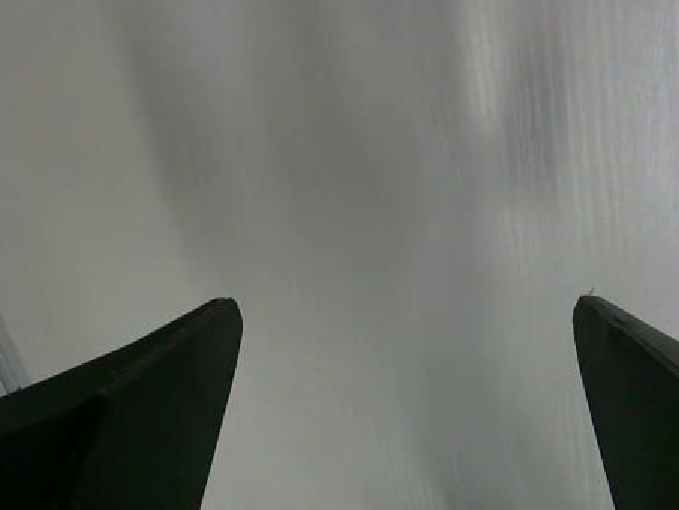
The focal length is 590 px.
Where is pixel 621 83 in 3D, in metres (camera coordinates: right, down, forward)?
(0.096, -0.059, 0.189)

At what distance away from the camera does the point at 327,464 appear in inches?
10.65

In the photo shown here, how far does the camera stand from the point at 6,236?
0.24 metres

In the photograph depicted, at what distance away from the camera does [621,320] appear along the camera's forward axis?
0.12 m

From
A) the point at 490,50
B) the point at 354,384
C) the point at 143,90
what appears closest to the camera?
the point at 490,50

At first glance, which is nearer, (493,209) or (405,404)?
(493,209)

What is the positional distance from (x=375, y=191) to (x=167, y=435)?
0.417 feet

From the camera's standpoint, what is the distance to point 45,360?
267 millimetres

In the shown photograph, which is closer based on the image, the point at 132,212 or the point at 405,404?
the point at 132,212

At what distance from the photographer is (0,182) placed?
234mm

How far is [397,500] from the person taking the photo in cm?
27.4

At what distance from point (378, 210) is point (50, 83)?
0.12 meters

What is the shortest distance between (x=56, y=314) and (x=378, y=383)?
0.14 meters

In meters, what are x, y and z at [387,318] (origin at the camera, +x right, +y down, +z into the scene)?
(0.020, 0.026, 0.237)

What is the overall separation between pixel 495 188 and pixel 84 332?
0.589ft

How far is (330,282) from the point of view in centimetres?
23.3

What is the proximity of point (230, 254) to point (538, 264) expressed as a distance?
120 millimetres

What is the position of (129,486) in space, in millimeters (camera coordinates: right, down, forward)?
(-33, 37, 98)

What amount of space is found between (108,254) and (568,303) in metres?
0.18

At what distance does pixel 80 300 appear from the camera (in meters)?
0.25

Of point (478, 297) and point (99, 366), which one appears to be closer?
point (99, 366)

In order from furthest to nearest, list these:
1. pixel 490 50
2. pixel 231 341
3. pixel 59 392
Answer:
1. pixel 490 50
2. pixel 231 341
3. pixel 59 392

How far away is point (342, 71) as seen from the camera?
200mm
